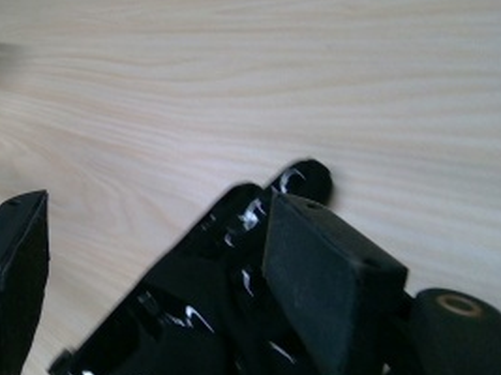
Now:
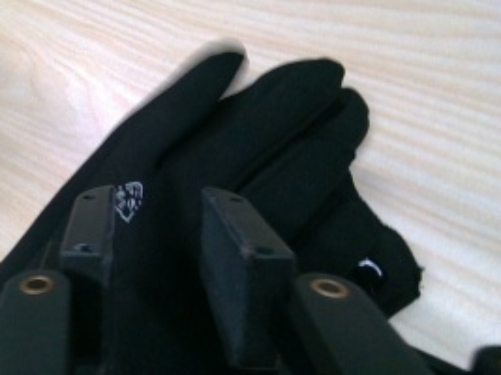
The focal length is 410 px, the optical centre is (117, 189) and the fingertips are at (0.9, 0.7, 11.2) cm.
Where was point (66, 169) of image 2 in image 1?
[112, 263]
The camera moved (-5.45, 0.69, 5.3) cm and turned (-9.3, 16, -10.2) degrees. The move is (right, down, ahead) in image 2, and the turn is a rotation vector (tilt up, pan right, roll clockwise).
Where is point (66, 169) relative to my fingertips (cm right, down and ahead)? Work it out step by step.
In image 1: (112, 263)
Lens distortion: small
Without the rotation = (112, 263) rotated by (9.3, -16, 10.2) degrees = (-12, 185)
Shift in x = -12 - 66 = -78 px
Pixels from centre = -12 - 117 = -129 px
Depth = (focal length * move right - pixels from centre * move ahead) / shift = (410 * (-5.45) - (-129) * 5.3) / (-78) = (-2234.5 - (-683.7)) / (-78) = -1550.8 / (-78) = 19.9 cm
Right of the camera = (x - centre x) * depth / focal length = (66 - 117) * 19.9 / 410 = -2.5 cm
Down from the camera = (y - centre y) * depth / focal length = (169 - 189) * 19.9 / 410 = -1.0 cm
Offset = (right, down, depth) - fingertips = (-2.5, -1.0, 19.9) - (0.9, 0.7, 11.2) = (-3.4, -1.7, 8.7) cm
Between the fingers? no
